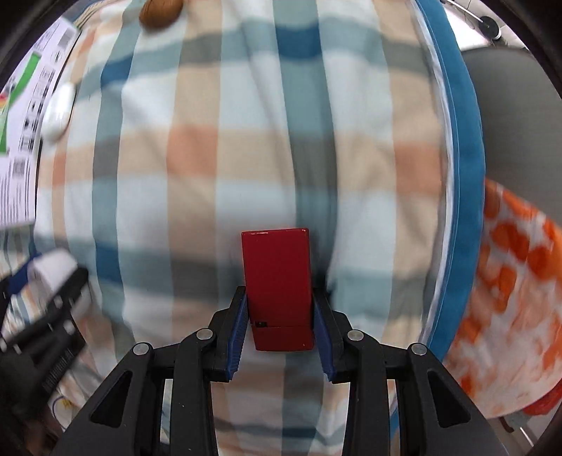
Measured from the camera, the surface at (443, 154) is 88 millimetres away.
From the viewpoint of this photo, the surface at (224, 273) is 113 millimetres away.
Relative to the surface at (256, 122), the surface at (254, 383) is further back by 32 millimetres.
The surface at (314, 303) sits 102 millimetres from the camera.
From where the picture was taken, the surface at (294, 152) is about 98 millimetres away.
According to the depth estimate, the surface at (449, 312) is 107 millimetres from the camera.
